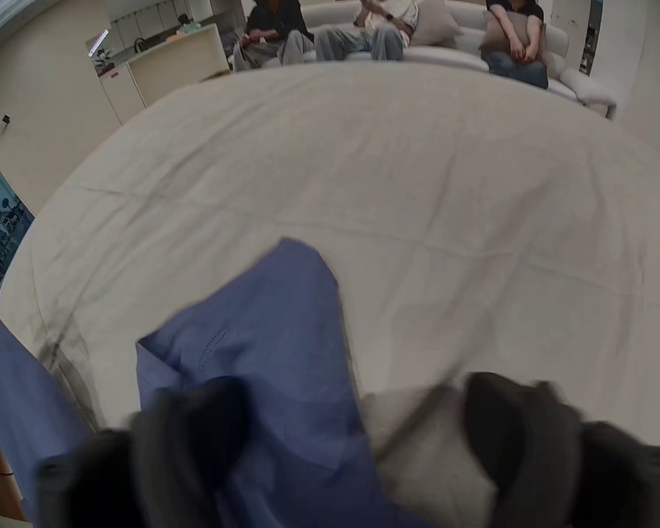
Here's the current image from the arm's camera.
- Depth of the shirt at <269, 341> from the viewer, in mm?
- 120 mm
- What depth does the camera see point <150, 202> at, in mm?
- 233 mm
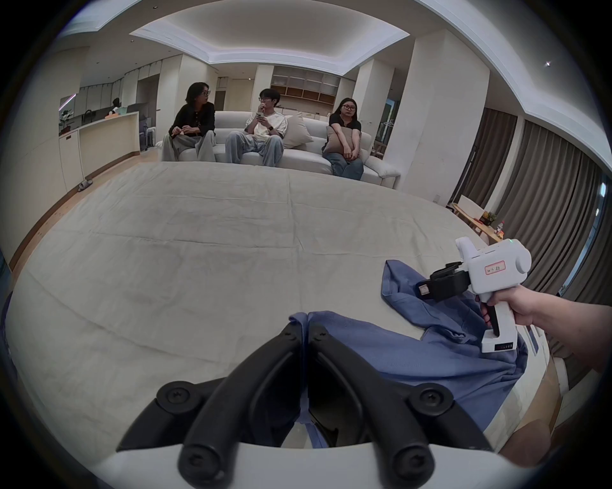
- Depth of point <351, 110> from the viewer, in mm?
- 1598 mm
- What depth does the camera see point <278, 93> at, in mm?
- 1522 mm
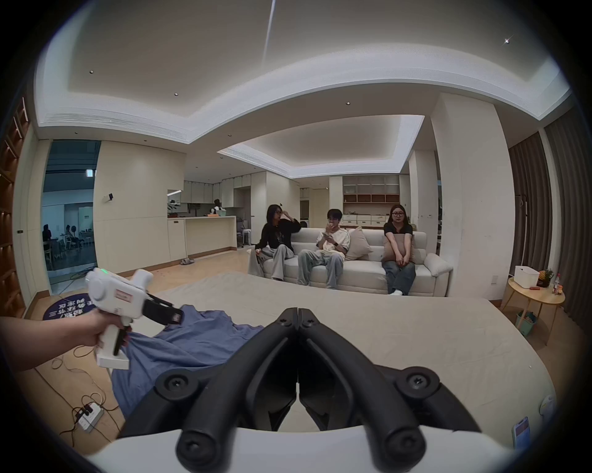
- Depth of point <210, 107> from the viewer, in mm?
- 2013 mm
- What depth does the camera see point <272, 168> at, in mm?
- 5088 mm
